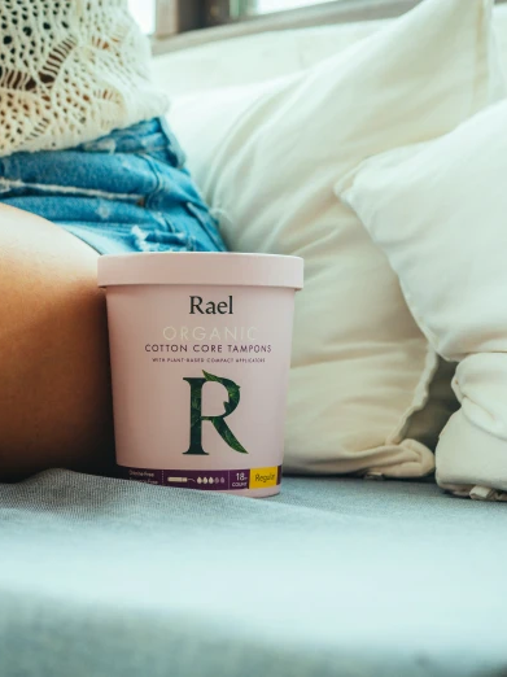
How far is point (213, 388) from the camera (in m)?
0.677
